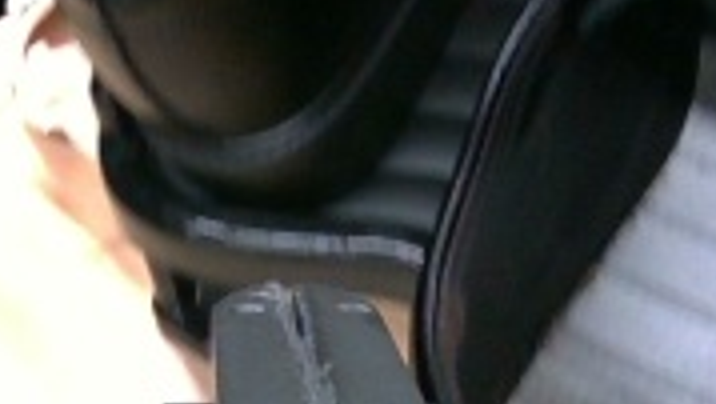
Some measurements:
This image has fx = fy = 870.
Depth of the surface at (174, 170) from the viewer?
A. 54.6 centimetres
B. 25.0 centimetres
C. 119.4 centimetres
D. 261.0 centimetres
B

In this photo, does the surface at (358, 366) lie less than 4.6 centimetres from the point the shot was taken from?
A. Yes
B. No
B

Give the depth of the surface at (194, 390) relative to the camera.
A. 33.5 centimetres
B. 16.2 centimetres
A

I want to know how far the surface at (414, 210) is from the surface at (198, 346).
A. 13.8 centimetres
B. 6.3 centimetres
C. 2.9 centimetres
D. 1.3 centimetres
A

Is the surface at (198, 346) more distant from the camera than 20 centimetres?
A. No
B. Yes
B

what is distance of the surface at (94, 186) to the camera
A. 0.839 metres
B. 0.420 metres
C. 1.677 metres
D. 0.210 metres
B

